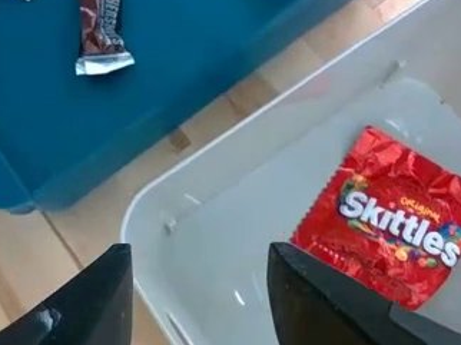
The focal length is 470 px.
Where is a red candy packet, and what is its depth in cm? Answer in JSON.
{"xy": [394, 219], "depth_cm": 22.3}
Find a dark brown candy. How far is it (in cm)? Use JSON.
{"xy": [105, 56], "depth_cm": 25.0}
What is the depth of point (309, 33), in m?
0.265
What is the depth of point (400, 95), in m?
0.250
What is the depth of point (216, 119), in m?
0.256
